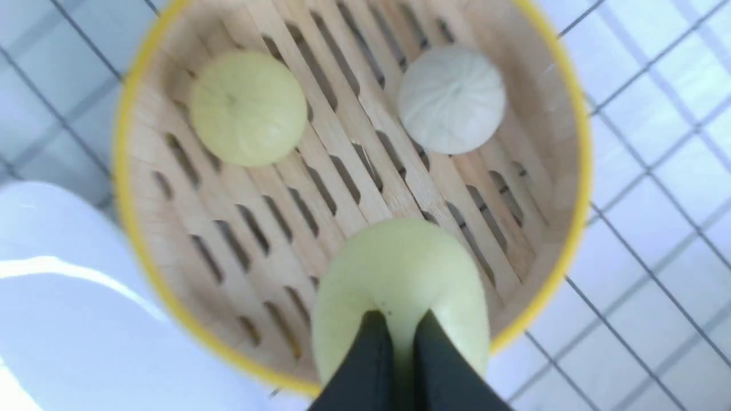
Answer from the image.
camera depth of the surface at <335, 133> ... 11.3 inches
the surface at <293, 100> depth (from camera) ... 10.2 inches
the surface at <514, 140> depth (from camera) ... 11.2 inches
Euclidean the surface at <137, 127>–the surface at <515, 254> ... 7.9 inches
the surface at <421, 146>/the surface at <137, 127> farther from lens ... The surface at <421, 146>
